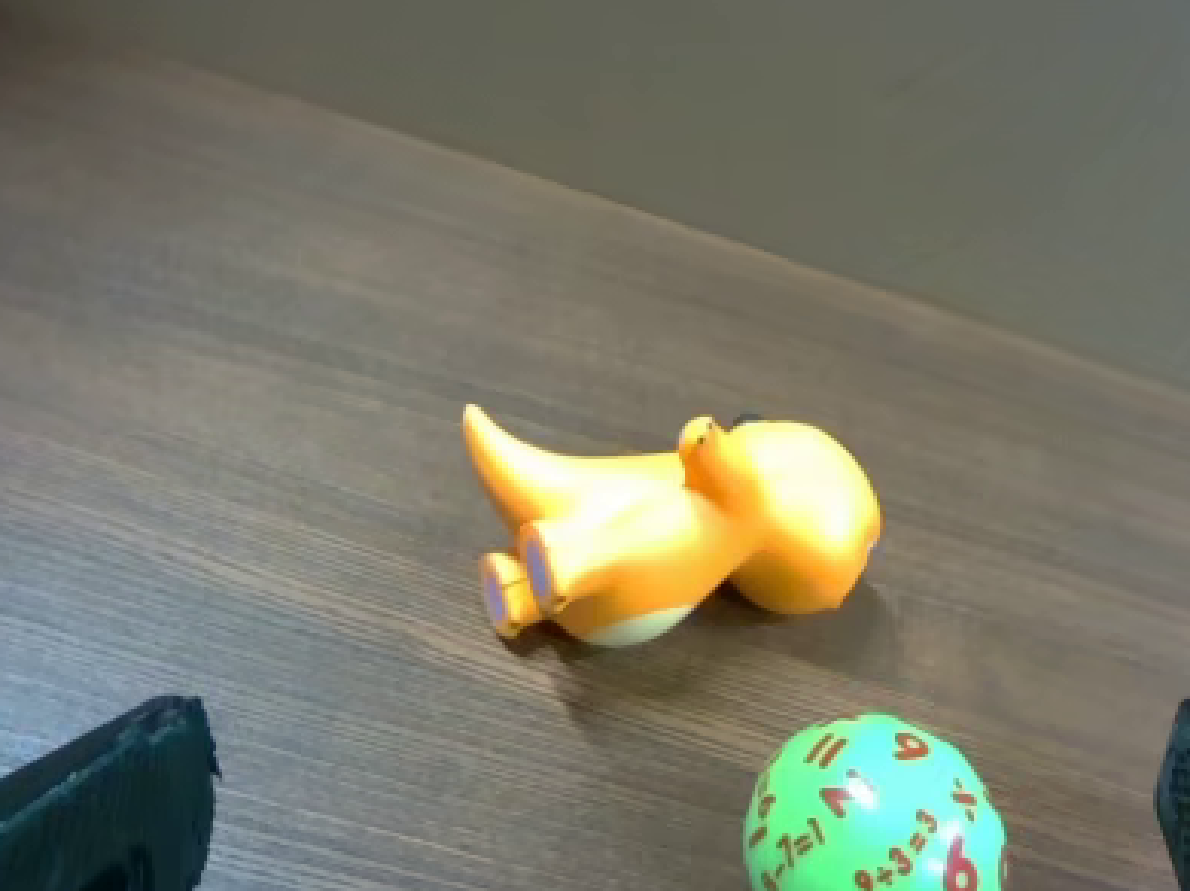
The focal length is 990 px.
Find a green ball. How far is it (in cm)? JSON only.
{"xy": [878, 846], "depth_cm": 22.4}
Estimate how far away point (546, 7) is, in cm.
57.8
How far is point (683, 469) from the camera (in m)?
0.309
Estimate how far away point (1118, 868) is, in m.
0.311
